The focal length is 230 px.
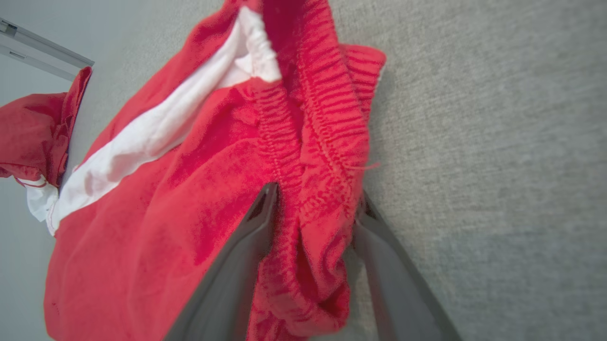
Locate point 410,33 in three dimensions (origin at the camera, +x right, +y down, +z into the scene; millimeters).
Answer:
(44, -55, 94)

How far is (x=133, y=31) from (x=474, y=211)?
391mm

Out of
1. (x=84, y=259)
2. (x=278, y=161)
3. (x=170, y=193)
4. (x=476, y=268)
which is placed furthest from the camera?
(x=84, y=259)

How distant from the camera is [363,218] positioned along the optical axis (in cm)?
8.3

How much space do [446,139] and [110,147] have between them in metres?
0.191

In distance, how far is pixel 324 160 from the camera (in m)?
0.091

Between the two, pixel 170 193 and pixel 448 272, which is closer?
pixel 448 272

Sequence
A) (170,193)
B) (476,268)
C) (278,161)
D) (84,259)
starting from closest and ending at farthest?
(476,268), (278,161), (170,193), (84,259)

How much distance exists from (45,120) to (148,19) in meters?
0.237

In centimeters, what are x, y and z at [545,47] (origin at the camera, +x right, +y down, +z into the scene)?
(7.8, -3.9, 7.1)

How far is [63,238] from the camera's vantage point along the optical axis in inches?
7.87

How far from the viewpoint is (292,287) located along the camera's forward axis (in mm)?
88

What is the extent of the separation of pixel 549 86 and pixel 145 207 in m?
0.203

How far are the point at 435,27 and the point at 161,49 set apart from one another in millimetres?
230

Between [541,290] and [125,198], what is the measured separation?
0.210 metres

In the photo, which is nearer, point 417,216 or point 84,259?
point 417,216

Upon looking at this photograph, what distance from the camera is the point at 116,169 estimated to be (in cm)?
15.8

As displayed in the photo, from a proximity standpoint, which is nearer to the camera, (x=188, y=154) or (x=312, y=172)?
(x=312, y=172)

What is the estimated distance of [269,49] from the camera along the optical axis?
0.096m

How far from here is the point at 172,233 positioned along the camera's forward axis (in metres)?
0.117

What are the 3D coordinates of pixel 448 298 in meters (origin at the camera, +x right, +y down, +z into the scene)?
(0.048, 0.043, 0.076)

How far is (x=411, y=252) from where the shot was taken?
82 millimetres

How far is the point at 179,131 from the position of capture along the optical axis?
5.06 inches
